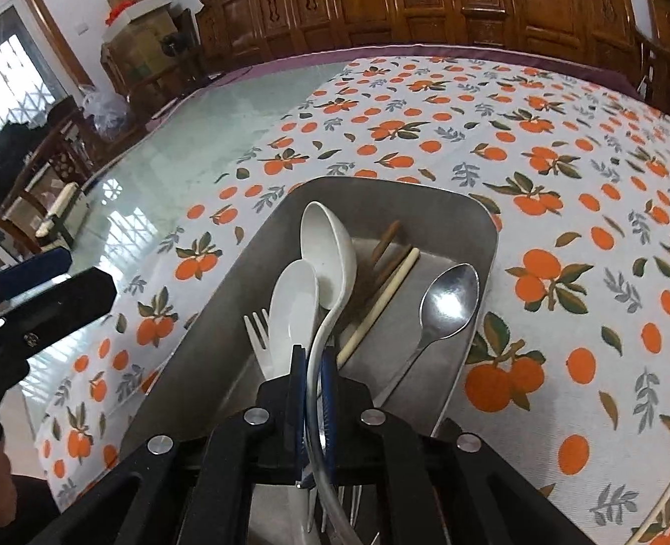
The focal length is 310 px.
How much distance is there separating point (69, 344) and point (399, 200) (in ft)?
1.213

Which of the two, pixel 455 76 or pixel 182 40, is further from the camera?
pixel 182 40

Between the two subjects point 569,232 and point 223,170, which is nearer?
point 569,232

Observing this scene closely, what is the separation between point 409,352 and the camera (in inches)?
6.30

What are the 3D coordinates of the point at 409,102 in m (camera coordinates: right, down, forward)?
(0.096, -0.212, 0.337)

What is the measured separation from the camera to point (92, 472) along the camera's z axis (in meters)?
0.149

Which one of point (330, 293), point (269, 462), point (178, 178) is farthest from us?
point (178, 178)

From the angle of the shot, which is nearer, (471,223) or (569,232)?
(471,223)

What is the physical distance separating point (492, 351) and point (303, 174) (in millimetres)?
228

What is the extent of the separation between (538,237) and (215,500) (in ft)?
0.736

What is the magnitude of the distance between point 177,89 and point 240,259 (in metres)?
1.776

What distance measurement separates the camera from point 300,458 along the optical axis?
0.222 feet

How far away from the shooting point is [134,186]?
452mm

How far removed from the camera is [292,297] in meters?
0.156

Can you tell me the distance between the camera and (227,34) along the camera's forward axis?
4.113ft

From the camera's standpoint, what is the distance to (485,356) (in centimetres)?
14.8

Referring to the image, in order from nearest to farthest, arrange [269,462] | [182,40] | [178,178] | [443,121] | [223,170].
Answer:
[269,462]
[443,121]
[223,170]
[178,178]
[182,40]

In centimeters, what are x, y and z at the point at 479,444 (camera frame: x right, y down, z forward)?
(3.9, 4.4, 6.5)

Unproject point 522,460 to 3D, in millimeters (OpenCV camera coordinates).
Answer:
(94, 90, 109)

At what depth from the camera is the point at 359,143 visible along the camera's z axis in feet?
0.988

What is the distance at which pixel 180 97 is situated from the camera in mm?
1288

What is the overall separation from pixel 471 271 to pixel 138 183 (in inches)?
21.08

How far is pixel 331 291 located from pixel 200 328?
0.229 feet
